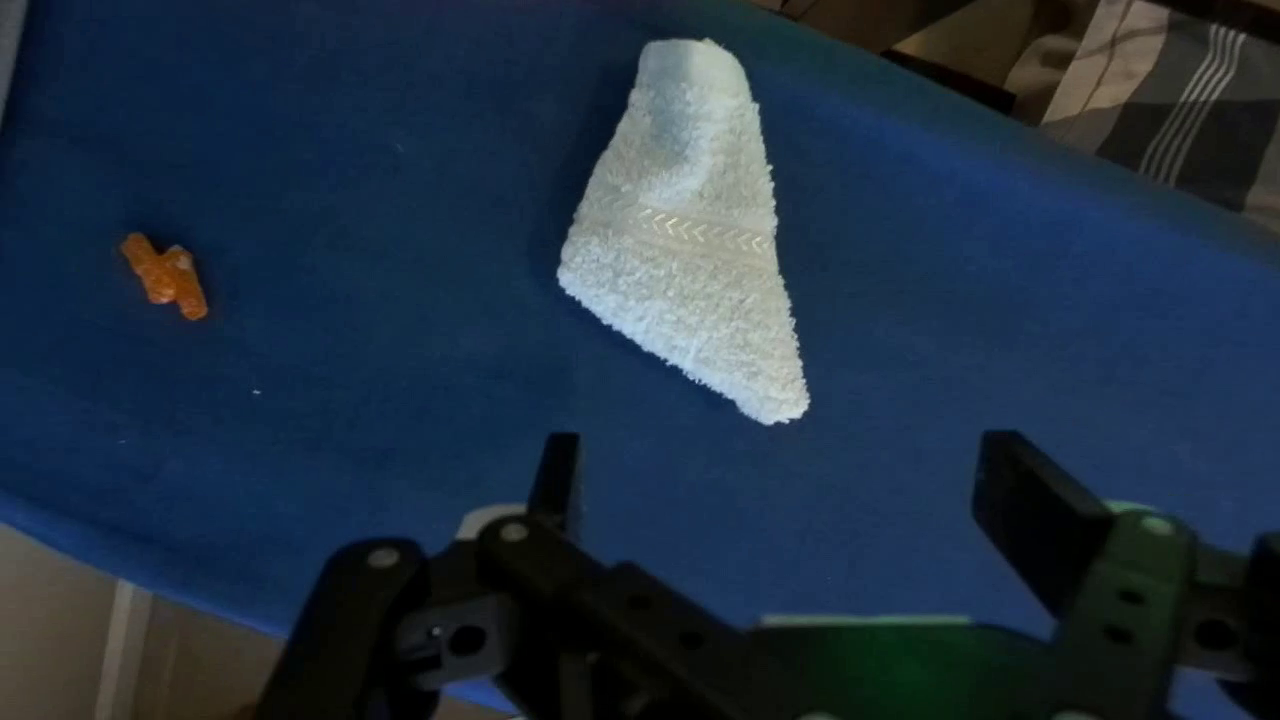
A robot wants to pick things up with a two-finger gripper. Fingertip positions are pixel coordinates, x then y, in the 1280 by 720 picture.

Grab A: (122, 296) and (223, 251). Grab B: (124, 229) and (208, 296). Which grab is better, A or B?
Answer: A

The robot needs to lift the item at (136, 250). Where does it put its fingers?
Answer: [[132, 298], [217, 248]]

